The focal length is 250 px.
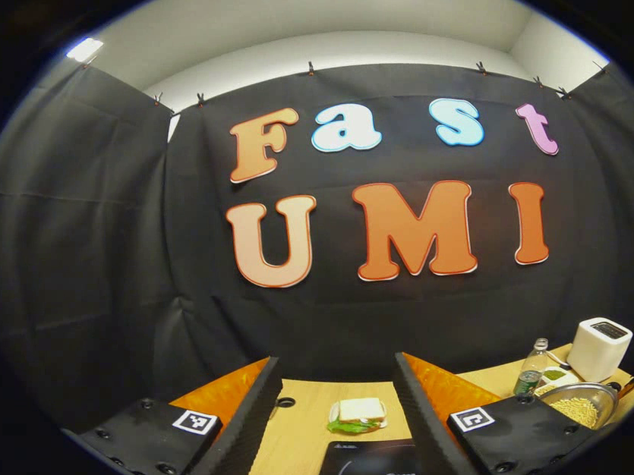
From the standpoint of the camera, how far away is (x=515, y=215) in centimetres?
54.9

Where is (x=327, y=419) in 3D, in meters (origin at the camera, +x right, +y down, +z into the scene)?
(0.017, 0.486, 0.410)

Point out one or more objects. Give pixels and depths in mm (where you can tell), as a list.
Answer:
- pot (579, 407)
- plate (335, 413): 422 mm

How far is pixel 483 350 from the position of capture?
0.528m

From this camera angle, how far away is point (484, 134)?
1.936 ft

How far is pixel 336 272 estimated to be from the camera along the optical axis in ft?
2.174

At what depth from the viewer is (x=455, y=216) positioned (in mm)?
598

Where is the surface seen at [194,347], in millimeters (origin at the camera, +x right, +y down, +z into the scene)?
(-442, 435, 689)

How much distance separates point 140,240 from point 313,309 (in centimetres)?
63.5

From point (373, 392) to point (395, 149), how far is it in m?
0.805

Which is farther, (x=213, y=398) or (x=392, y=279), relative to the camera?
(x=392, y=279)

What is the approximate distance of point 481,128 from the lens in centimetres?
59.2

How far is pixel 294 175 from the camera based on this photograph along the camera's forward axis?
0.720 m

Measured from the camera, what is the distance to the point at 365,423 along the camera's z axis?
0.355 meters

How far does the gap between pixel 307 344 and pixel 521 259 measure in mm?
729

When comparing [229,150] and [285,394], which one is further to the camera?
[229,150]

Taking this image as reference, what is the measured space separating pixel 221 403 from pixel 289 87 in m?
1.054

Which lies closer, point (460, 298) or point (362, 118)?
point (460, 298)
